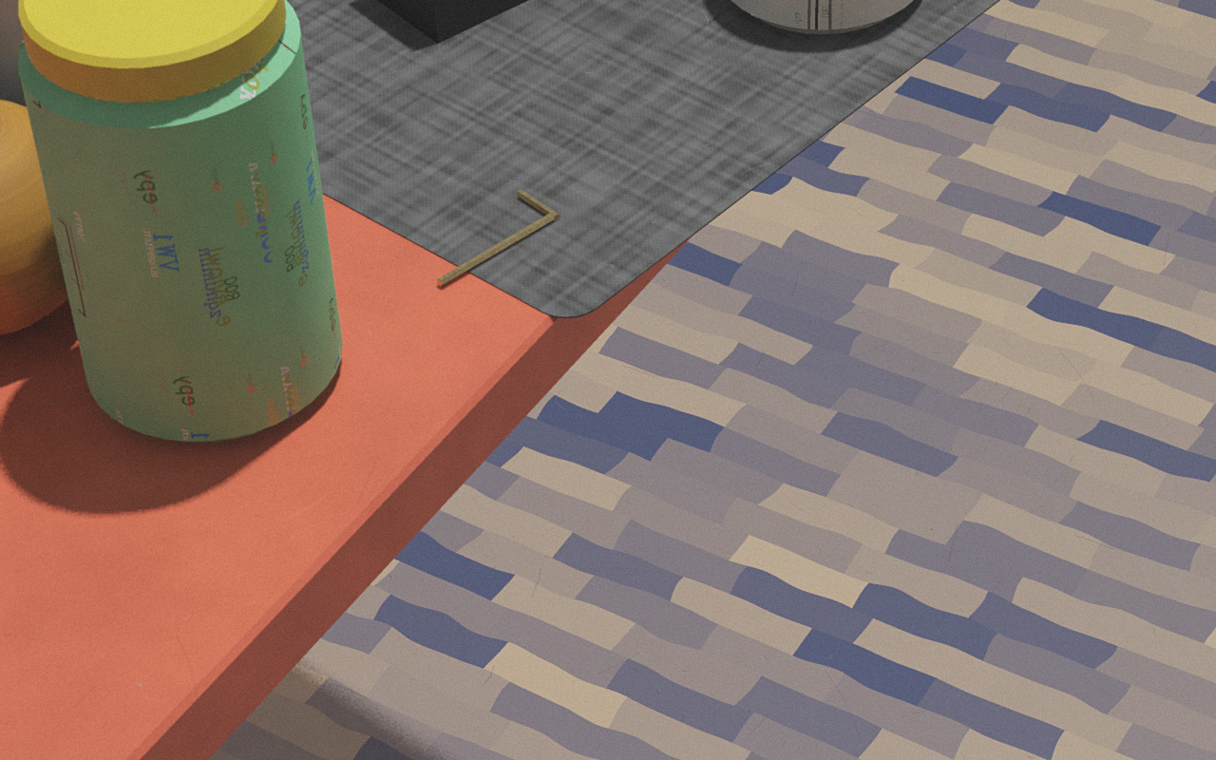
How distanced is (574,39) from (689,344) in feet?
3.496

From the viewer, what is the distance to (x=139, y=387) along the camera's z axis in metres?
0.839

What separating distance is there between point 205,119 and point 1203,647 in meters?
1.187

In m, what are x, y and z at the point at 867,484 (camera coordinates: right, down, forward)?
(0.181, 0.073, 1.949)

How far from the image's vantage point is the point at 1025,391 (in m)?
2.014

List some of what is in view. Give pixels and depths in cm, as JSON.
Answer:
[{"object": "hex key", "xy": [506, 241], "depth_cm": 92.0}]

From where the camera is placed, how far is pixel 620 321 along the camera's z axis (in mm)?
2092

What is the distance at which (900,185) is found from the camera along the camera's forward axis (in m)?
2.202

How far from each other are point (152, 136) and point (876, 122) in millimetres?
1539

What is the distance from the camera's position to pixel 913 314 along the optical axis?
2084mm

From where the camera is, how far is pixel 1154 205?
2.170 meters

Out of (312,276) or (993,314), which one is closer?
(312,276)

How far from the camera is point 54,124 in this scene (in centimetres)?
78.3

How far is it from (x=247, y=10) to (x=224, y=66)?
0.018 m

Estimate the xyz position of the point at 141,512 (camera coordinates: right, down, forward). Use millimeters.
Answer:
(-140, 40, 835)

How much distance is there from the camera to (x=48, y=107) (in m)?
0.780

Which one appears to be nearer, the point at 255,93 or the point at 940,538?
the point at 255,93

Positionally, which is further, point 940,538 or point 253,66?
point 940,538
